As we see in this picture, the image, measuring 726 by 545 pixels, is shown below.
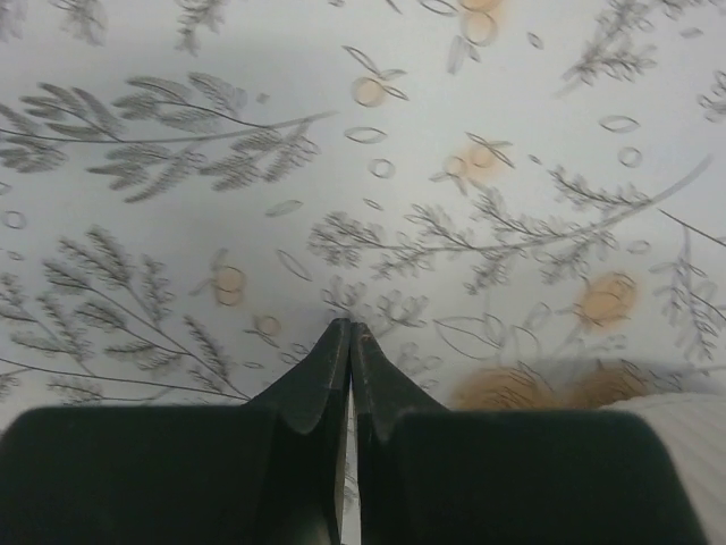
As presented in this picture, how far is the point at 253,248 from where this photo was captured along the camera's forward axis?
14.4cm

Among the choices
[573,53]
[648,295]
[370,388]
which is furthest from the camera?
[648,295]

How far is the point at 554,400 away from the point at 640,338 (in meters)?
0.037

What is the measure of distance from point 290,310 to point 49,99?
9.6cm

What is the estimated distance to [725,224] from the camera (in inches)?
5.78

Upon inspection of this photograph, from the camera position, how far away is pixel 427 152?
13.7 cm

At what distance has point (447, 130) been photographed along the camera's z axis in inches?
5.35

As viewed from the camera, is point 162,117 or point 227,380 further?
point 227,380

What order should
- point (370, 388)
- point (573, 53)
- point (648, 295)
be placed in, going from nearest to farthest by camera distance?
1. point (370, 388)
2. point (573, 53)
3. point (648, 295)

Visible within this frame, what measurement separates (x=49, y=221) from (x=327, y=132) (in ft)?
0.302

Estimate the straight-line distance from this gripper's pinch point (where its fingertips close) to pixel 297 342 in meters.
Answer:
0.019

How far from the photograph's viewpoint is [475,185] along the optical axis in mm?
141

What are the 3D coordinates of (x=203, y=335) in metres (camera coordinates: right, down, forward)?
(-0.051, 0.020, 0.151)

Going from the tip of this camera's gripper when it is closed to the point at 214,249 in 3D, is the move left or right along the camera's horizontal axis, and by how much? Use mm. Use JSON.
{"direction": "left", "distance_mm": 43}

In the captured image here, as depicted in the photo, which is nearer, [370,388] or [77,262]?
[370,388]

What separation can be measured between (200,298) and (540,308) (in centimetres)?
11.5

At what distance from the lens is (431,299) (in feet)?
0.493

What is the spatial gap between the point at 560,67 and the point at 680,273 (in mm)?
81

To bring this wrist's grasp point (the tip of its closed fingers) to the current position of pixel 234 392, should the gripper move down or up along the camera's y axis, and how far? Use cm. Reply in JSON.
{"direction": "down", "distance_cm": 2.3}

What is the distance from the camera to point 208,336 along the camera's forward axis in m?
0.151

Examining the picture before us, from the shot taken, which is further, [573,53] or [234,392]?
[234,392]

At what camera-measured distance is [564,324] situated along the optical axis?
0.507 feet

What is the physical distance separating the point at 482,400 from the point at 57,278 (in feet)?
0.497

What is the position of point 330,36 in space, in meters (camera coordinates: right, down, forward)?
(-0.007, -0.069, 0.128)

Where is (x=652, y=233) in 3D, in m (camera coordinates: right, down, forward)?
(0.100, -0.014, 0.147)

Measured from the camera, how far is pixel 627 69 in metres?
0.133

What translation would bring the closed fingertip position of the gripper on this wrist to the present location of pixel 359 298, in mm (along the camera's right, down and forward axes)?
(3, -11, 0)
